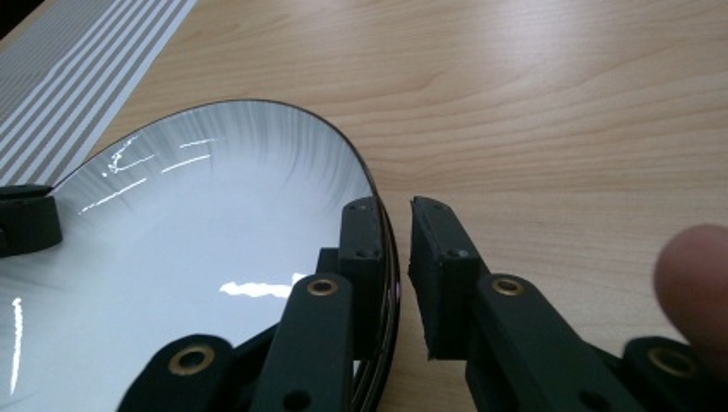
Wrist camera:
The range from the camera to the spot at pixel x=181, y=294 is seventeen centimetres.
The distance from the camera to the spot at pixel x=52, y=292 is seventeen centimetres.
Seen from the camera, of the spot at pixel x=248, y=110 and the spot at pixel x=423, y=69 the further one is the spot at pixel x=423, y=69.
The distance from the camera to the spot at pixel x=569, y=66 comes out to nineteen centimetres.
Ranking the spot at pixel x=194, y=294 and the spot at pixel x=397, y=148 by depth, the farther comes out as the spot at pixel x=397, y=148.
